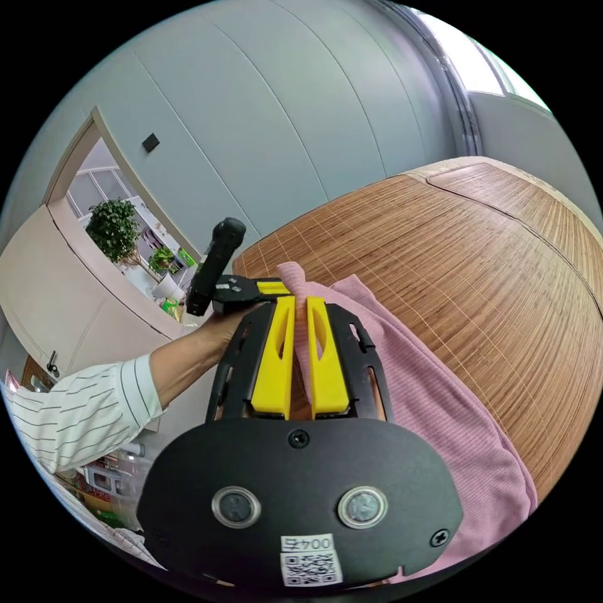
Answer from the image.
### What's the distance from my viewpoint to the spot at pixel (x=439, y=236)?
33.0 cm.

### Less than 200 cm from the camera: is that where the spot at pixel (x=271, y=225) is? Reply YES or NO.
YES.

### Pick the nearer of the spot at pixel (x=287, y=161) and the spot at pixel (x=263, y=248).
The spot at pixel (x=263, y=248).

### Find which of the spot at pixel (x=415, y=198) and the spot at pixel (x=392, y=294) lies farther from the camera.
The spot at pixel (x=415, y=198).

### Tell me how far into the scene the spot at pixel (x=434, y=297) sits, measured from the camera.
26.0 cm.

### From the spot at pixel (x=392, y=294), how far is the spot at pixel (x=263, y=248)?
45.8 cm.

